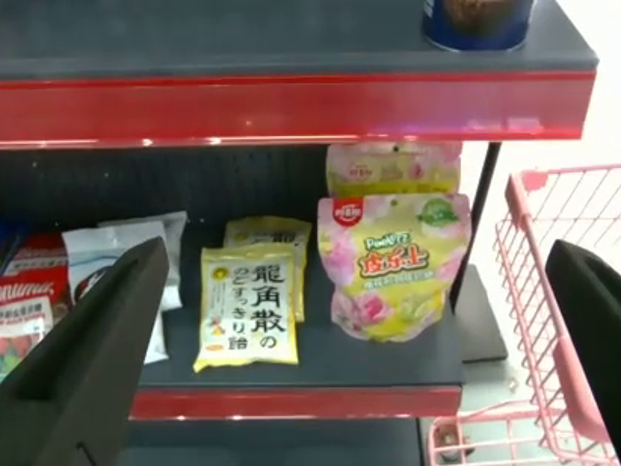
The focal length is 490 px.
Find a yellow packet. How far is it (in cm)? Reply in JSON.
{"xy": [253, 310], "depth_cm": 66.5}
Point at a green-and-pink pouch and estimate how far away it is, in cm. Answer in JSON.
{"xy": [392, 267], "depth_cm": 58.1}
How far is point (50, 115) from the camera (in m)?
0.296
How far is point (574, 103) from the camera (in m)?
0.301
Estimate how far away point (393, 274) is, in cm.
58.8
